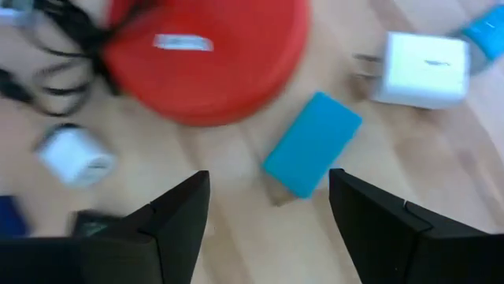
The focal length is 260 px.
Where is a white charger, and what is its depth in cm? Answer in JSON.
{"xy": [421, 66], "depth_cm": 15.8}
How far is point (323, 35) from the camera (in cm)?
19.5
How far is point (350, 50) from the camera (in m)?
0.193
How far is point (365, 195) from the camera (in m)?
0.080
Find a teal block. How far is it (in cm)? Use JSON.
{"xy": [314, 154], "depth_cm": 16.9}
